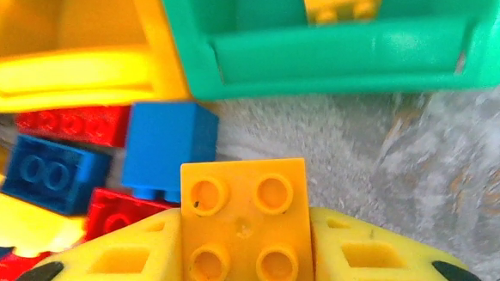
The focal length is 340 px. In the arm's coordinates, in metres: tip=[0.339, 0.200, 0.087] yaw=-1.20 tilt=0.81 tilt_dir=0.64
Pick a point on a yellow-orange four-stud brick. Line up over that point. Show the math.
Yellow-orange four-stud brick: pixel (245, 226)
Going straight down, the gripper lands at: (247, 226)
Error right in the image ≈ 0.003 m
Error up in the image ≈ 0.001 m
Image right, in the arm's axes = (cos(yaw), sin(yaw)) = (cos(-1.20), sin(-1.20)) = (0.362, -0.932)
Image up, in the arm's axes = (-sin(yaw), cos(yaw)) = (0.932, 0.362)
Move = error right · image right + error up · image up = 0.003 · (0.362, -0.932) + 0.001 · (0.932, 0.362) = (0.002, -0.002) m
New position = tip + move = (0.339, 0.200) + (0.002, -0.002) = (0.341, 0.198) m
Length of the move = √(0.002² + (-0.002)²) = 0.003 m
Lined up before the move (within 0.02 m)? 0.003 < 0.02, so yes
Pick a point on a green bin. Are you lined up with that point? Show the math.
Green bin: pixel (337, 56)
Going straight down, the gripper lands at: (247, 226)
Error right in the image ≈ 0.030 m
Error up in the image ≈ 0.059 m
Image right, in the arm's axes = (cos(yaw), sin(yaw)) = (cos(-1.20), sin(-1.20)) = (0.362, -0.932)
Image up, in the arm's axes = (-sin(yaw), cos(yaw)) = (0.932, 0.362)
Move = error right · image right + error up · image up = 0.030 · (0.362, -0.932) + 0.059 · (0.932, 0.362) = (0.066, -0.007) m
New position = tip + move = (0.339, 0.200) + (0.066, -0.007) = (0.405, 0.193) m
Length of the move = √(0.066² + (-0.007)²) = 0.066 m
Lined up (within 0.02 m)? 0.066 ≥ 0.02, so no
